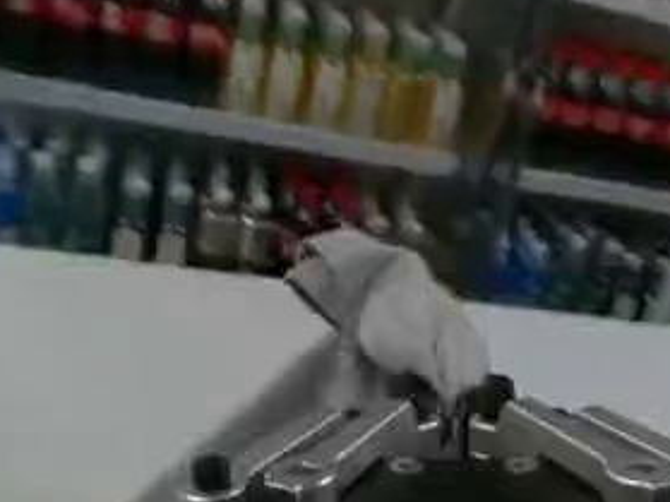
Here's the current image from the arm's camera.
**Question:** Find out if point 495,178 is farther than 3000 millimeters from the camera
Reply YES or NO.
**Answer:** NO

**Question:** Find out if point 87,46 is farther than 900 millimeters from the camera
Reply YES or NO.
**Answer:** YES

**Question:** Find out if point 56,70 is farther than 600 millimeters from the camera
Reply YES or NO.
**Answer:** YES

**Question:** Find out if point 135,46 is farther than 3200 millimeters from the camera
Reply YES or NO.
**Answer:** NO

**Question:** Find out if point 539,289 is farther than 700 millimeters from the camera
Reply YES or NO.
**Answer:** YES

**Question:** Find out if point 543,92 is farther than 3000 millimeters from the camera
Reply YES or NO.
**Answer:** NO

